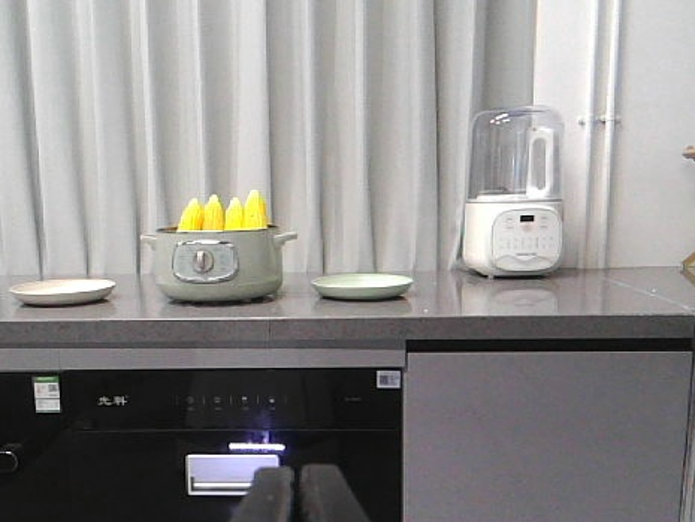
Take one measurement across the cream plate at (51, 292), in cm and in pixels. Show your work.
Real size: about 17.4 cm
Opposite edges: (14, 295), (112, 288)
Apparent size = sqrt((112 - 14)^2 + (295 - 288)^2) = 98 px
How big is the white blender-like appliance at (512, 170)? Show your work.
Real size: about 35.2 cm
Opposite edges: (511, 274), (513, 108)
Apparent size = sqrt((513 - 511)^2 + (274 - 108)^2) = 166 px
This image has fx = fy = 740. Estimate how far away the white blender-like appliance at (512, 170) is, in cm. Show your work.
Distance = focal length * real size / apparent size = 740 * 35.2 / 166 = 156.9 cm
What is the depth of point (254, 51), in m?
1.72
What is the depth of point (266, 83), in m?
1.73
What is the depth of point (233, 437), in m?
1.27
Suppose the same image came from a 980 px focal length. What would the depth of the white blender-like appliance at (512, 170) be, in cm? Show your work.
Distance = focal length * real size / apparent size = 980 * 35.2 / 166 = 207.8 cm
